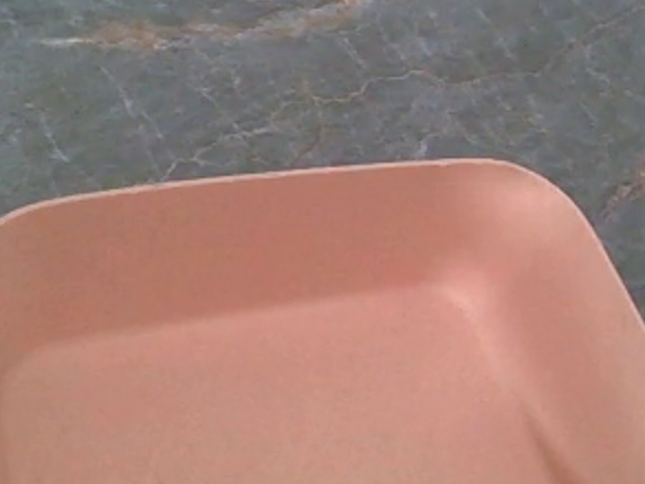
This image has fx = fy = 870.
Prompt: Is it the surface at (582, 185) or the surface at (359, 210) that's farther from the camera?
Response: surface at (582, 185)

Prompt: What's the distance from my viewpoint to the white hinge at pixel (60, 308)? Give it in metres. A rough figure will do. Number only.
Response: No white hinge in this image.

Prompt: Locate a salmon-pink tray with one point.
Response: (230, 210)

